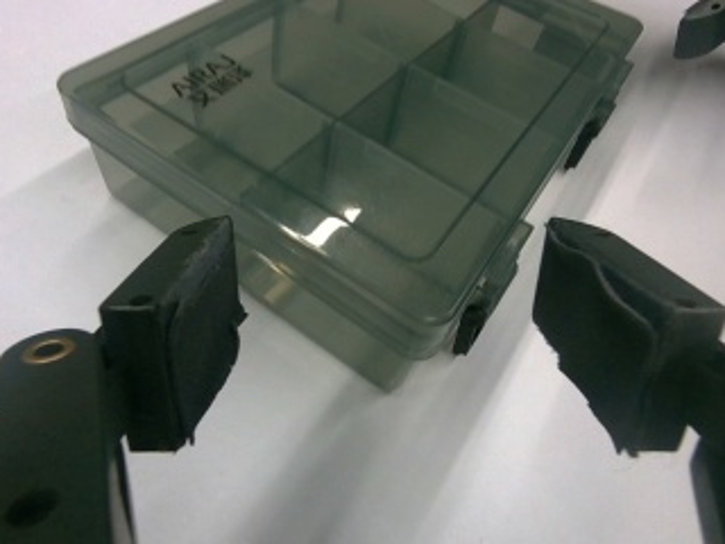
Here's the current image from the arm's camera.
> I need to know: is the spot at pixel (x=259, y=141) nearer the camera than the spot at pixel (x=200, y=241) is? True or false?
False
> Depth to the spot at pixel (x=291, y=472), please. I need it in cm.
Approx. 14 cm
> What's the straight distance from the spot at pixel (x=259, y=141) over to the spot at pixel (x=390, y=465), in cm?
Approx. 10 cm
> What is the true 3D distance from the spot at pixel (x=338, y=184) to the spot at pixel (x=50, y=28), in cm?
Approx. 19 cm
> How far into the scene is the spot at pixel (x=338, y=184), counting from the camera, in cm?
Approx. 15 cm
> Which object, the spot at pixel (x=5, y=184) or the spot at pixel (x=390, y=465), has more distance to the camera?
The spot at pixel (x=5, y=184)
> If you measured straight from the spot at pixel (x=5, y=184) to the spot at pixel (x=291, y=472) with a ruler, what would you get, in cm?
Approx. 14 cm
